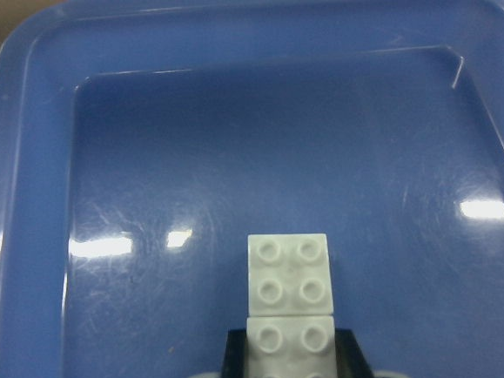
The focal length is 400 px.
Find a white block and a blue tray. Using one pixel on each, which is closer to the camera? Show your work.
White block: at (290, 283), depth ~ 15.5 cm
Blue tray: at (160, 131), depth ~ 20.6 cm
Compare the depths: 15.5 < 20.6
Answer: white block
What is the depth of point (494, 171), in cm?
20.2
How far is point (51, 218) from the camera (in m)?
0.176
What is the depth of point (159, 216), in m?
0.187
